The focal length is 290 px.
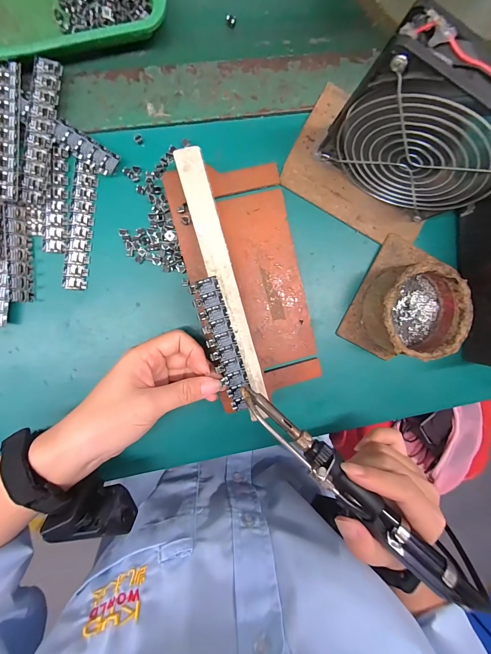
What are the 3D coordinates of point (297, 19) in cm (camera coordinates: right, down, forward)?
(4.6, -27.5, 25.7)

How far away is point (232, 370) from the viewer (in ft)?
0.76

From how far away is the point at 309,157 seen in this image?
0.856ft

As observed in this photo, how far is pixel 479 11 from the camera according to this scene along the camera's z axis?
0.21 meters

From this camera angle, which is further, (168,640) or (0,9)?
(0,9)

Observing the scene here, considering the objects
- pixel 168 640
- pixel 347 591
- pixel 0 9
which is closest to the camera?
pixel 168 640

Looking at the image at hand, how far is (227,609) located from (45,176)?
0.34 meters

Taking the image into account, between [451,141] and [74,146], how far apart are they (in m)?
0.27

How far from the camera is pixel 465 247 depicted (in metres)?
0.28

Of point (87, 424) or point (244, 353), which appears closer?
point (87, 424)

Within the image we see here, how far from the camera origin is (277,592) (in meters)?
0.20

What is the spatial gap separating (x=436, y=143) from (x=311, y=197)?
0.10m

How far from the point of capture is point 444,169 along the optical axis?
0.20 m

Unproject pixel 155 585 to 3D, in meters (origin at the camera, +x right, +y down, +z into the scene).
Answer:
(-0.061, 0.175, 0.195)

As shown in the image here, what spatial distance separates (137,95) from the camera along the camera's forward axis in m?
0.24

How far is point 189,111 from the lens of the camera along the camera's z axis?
247 millimetres

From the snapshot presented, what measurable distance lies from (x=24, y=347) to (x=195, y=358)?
155 mm

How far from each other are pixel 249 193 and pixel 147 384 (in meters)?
0.18

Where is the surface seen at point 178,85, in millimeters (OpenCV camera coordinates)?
(-57, -206, 244)

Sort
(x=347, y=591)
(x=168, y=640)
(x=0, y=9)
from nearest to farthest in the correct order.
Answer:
1. (x=168, y=640)
2. (x=347, y=591)
3. (x=0, y=9)

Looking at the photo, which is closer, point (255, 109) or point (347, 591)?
point (347, 591)

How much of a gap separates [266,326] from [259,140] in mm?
167

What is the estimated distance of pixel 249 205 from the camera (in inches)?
10.07
